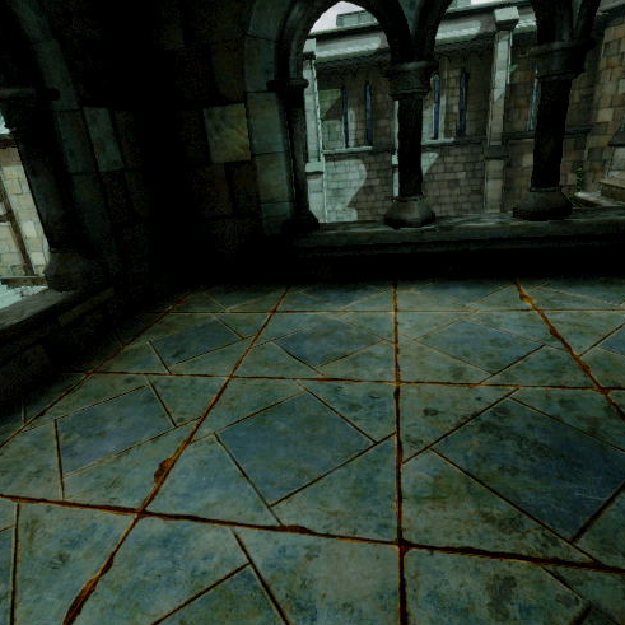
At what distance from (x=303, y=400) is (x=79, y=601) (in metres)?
1.08

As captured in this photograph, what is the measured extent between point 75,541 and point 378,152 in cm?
1823

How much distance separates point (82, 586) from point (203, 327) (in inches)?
69.8

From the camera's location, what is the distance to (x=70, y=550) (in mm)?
1282

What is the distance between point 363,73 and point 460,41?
3.68 meters

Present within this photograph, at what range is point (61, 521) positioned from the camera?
1388 mm

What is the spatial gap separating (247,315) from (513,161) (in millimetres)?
17436

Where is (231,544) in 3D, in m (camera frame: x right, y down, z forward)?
(-0.25, 0.72, 1.27)

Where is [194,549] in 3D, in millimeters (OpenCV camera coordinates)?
(-367, 730, 1259)

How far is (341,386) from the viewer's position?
6.61 ft

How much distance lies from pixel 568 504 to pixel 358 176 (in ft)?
59.0

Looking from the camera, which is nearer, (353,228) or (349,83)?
(353,228)

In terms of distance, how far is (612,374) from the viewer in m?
1.93

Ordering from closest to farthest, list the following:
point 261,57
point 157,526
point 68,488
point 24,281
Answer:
point 157,526 < point 68,488 < point 261,57 < point 24,281

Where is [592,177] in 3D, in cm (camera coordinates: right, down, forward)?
(1083, -524, 1613)

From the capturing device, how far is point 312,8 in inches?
111

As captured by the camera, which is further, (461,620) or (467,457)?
(467,457)

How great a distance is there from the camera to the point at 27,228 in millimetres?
16694

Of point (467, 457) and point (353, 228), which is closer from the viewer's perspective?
point (467, 457)

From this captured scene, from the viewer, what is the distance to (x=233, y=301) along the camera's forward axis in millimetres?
3242

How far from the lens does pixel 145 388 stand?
83.9 inches

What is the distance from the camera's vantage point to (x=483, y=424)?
66.4 inches

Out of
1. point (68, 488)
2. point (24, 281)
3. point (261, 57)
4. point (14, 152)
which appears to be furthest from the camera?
point (24, 281)
